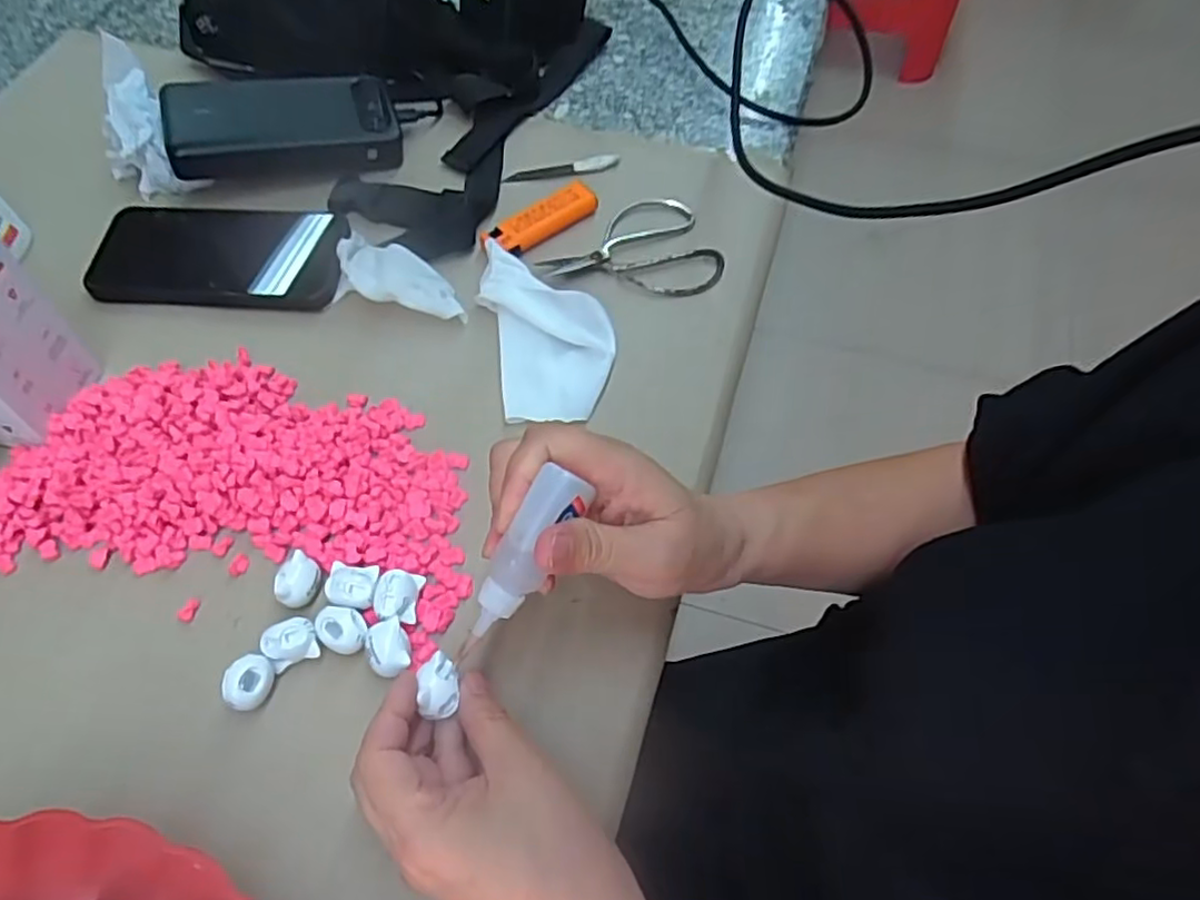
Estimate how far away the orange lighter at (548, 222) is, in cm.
45.5
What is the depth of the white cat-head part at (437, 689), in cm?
29.6
